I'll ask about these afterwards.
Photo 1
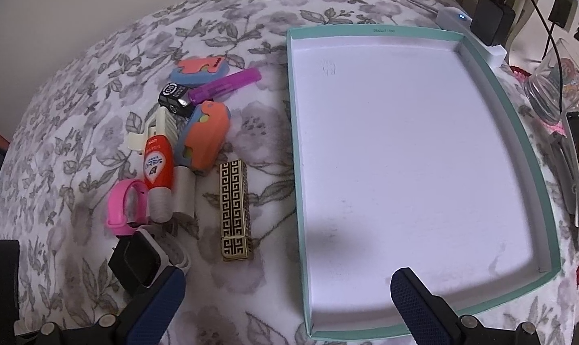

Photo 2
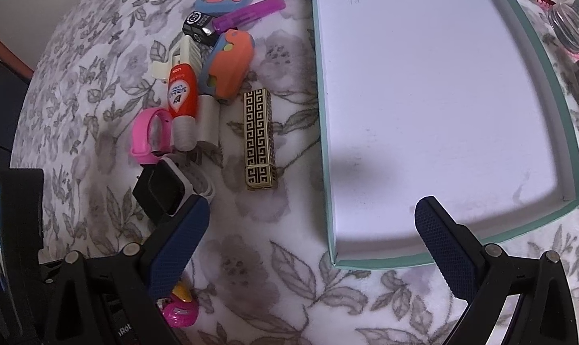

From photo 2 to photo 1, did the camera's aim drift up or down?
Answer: up
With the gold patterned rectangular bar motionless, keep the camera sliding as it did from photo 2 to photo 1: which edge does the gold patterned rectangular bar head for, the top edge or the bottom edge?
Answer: the bottom edge
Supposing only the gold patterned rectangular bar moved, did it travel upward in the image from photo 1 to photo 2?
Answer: yes
